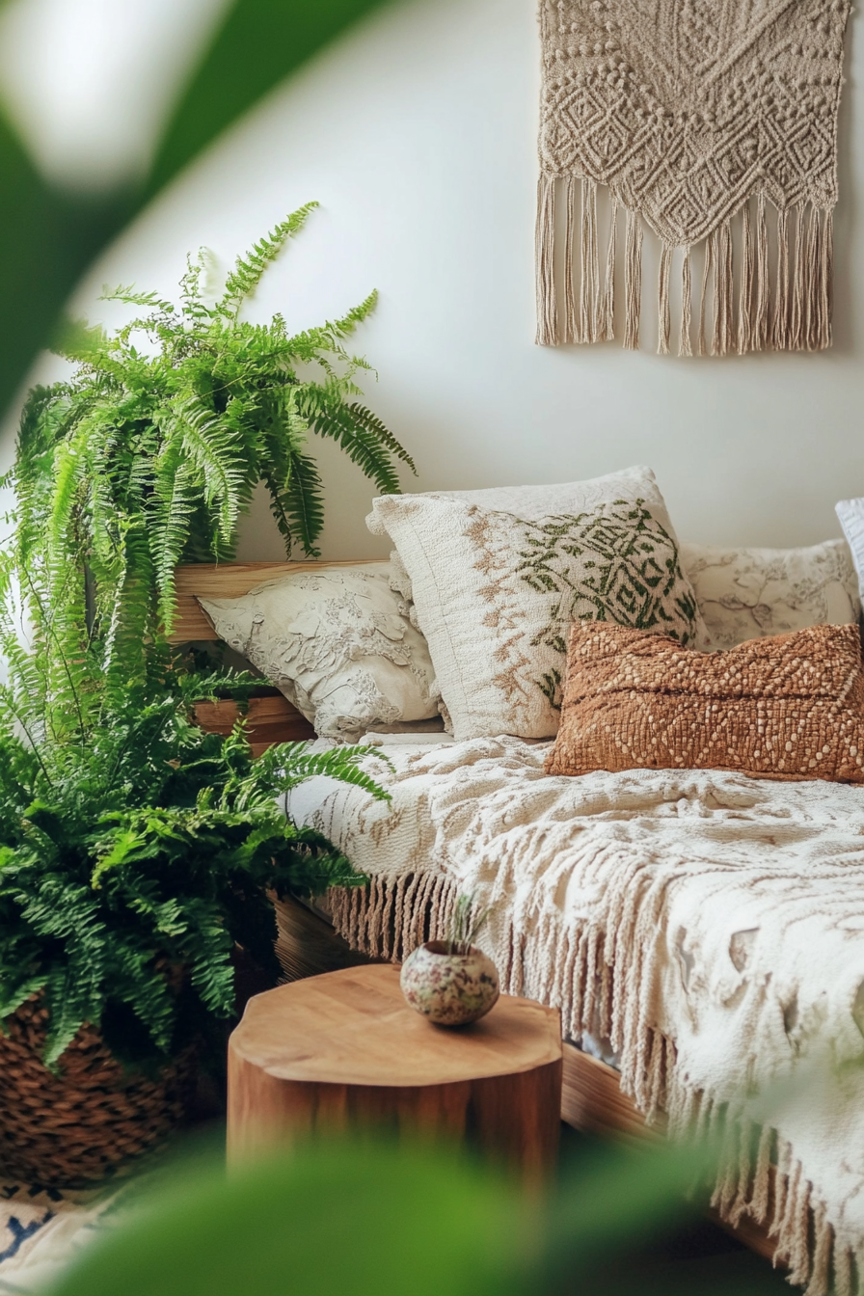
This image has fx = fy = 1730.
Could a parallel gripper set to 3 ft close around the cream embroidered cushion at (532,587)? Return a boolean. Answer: True
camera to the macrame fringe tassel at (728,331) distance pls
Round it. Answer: Approx. 11 ft
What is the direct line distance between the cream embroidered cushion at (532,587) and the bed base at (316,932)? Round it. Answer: Approx. 2 ft
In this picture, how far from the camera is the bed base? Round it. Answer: Approx. 9 ft
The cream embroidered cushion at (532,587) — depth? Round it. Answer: Approx. 9 ft
